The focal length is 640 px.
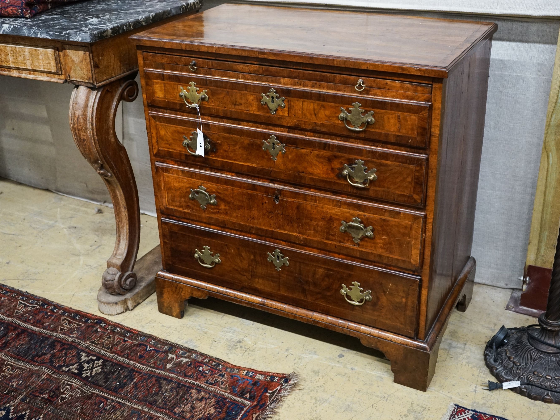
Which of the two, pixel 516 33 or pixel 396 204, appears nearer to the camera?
pixel 396 204

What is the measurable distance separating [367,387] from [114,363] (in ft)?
2.49

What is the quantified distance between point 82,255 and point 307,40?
135cm

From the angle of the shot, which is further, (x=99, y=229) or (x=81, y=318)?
(x=99, y=229)

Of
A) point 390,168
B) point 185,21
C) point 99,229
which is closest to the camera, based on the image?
point 390,168

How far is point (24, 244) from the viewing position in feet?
8.40

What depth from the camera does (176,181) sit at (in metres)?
1.90

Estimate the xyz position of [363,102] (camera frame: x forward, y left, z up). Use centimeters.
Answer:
(152, -20, 26)

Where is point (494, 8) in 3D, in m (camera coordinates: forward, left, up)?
(1.89, -0.64, 0.60)

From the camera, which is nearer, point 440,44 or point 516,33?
point 440,44

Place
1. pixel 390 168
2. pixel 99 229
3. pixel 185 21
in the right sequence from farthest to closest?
pixel 99 229
pixel 185 21
pixel 390 168

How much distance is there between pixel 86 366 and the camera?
1901mm

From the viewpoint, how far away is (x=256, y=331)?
2050 mm

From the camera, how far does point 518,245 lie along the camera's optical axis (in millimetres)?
2181

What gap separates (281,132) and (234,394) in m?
0.75

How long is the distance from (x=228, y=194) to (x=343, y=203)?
355 millimetres

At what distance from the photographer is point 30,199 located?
293cm

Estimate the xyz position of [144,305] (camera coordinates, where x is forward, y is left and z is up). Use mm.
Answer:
(2198, 469, -331)

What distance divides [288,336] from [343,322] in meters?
0.26

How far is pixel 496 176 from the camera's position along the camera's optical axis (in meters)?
2.11

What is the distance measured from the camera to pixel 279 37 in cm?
169

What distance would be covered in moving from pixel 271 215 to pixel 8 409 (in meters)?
0.90

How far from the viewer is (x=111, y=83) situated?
1887 millimetres
